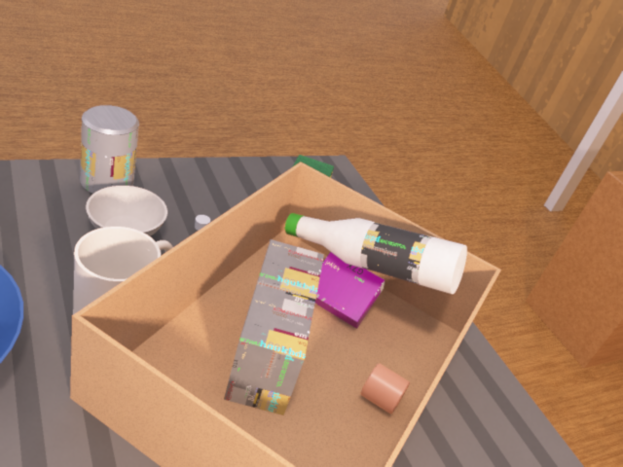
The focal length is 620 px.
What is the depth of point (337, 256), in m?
0.801
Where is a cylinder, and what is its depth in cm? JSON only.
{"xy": [384, 388], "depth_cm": 68.6}
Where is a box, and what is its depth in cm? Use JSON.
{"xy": [347, 290], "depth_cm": 79.2}
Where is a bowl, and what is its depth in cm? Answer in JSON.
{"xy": [127, 209], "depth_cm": 86.1}
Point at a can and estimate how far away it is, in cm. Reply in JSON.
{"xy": [108, 148], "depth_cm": 83.2}
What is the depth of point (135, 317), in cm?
65.2
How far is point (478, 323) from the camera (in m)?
2.342
